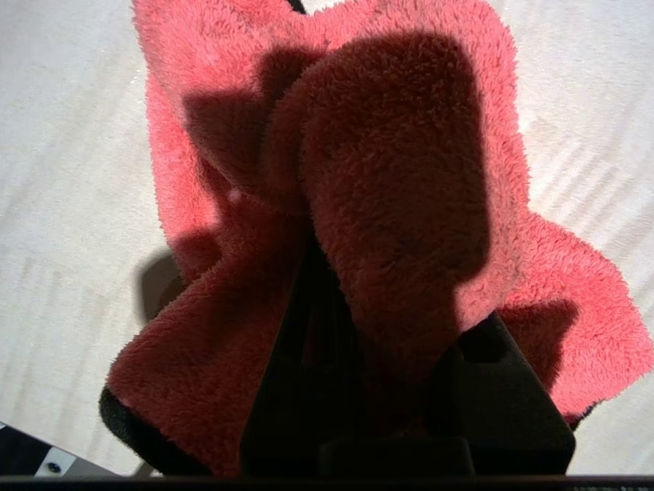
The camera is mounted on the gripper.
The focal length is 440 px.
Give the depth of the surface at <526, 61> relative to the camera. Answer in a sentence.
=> I'd say 13.8 centimetres.
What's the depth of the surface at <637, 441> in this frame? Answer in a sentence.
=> It's 17.0 centimetres away.
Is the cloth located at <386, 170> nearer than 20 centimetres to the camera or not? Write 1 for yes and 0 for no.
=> 1
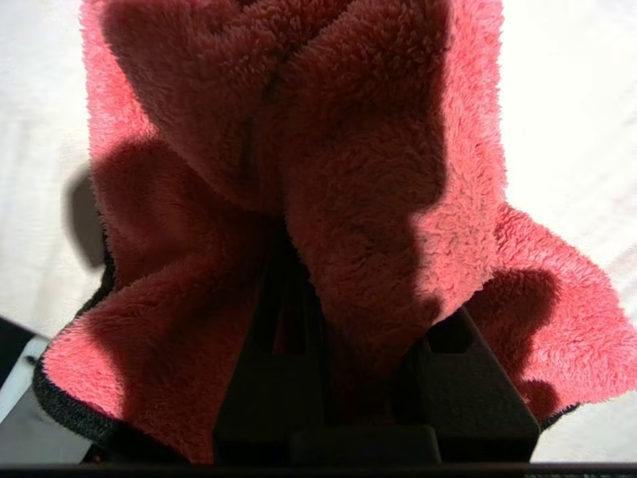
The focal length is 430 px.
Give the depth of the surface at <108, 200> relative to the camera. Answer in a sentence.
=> I'd say 11.7 centimetres.
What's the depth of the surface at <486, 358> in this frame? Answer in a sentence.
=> It's 8.3 centimetres away.
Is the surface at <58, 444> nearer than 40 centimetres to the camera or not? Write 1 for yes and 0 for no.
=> 1
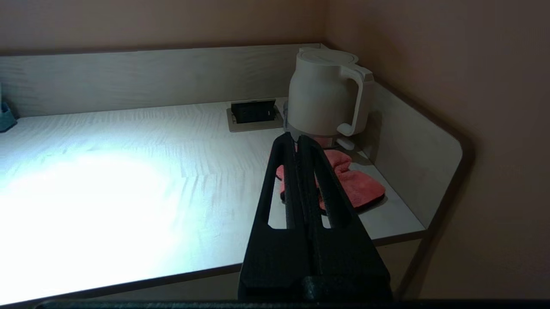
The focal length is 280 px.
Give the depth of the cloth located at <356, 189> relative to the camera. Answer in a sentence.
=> I'd say 47.6 centimetres.
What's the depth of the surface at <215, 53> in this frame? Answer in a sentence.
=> It's 71.7 centimetres away.
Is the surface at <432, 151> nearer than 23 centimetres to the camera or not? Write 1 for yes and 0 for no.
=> 0
